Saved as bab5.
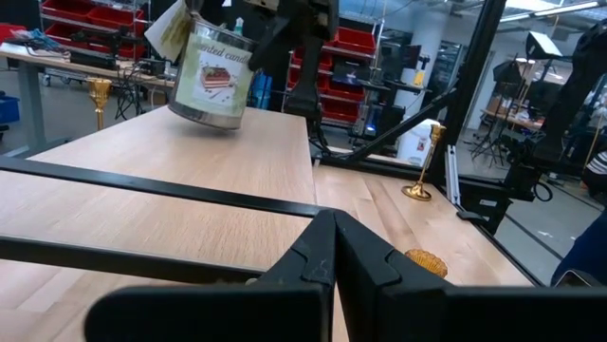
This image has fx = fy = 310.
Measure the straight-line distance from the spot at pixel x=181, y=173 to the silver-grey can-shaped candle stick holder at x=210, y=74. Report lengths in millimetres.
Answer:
Approximately 112 mm.
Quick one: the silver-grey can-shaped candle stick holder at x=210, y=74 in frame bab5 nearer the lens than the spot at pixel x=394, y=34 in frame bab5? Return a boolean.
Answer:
True
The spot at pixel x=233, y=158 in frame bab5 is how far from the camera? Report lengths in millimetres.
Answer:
Approximately 275 mm.
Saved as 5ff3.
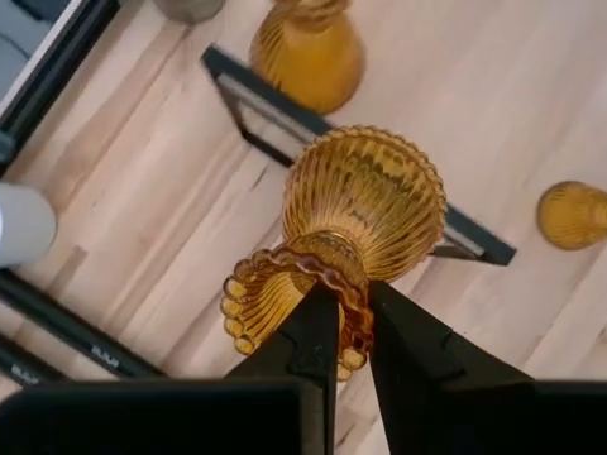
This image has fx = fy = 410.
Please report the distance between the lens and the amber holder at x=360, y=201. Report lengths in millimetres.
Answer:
Approximately 135 mm.
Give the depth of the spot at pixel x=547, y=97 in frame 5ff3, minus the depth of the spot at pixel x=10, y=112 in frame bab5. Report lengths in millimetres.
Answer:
-2289 mm.
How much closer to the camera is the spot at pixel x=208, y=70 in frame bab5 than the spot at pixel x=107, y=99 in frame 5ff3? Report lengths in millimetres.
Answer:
110 mm.
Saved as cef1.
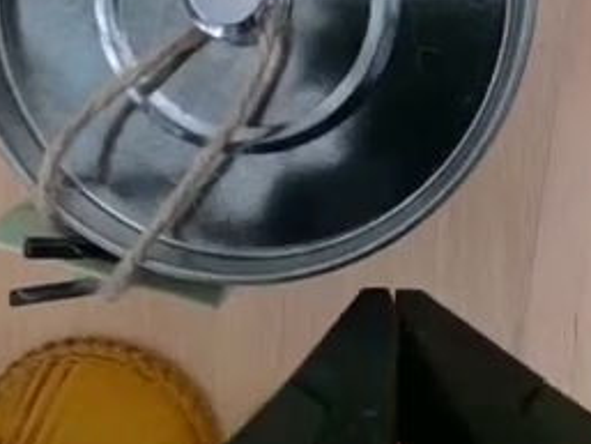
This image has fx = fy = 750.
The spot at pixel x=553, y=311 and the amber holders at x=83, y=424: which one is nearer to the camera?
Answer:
The amber holders at x=83, y=424.
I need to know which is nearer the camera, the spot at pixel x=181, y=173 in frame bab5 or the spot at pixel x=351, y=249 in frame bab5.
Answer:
The spot at pixel x=351, y=249 in frame bab5.
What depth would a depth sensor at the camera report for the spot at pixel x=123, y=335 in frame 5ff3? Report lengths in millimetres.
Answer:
Approximately 399 mm.
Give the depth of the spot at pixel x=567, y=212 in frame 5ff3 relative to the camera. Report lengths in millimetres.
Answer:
Approximately 378 mm.
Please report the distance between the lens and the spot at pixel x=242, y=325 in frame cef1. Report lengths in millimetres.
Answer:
Approximately 353 mm.
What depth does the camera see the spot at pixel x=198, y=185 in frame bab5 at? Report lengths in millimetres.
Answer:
Approximately 213 mm.
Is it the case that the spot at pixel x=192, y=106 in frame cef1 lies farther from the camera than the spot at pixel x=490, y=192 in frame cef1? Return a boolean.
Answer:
False
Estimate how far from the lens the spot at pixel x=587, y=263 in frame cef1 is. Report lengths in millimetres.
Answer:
Approximately 328 mm.
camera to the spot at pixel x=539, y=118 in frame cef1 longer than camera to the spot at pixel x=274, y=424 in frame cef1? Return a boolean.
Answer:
True
